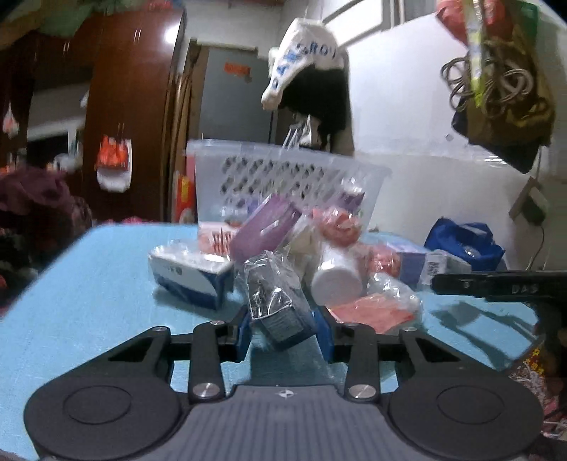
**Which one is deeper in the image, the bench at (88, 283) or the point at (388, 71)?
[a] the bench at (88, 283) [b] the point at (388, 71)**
b

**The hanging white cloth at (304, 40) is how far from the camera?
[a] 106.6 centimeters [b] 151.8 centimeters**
a

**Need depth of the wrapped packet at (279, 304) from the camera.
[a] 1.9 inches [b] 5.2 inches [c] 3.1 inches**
b

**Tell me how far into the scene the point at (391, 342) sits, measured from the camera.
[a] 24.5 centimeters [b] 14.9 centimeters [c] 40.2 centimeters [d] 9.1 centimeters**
d

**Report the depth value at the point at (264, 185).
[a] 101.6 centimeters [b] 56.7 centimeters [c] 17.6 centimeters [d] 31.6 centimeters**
d

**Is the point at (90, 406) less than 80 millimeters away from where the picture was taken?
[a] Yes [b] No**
a

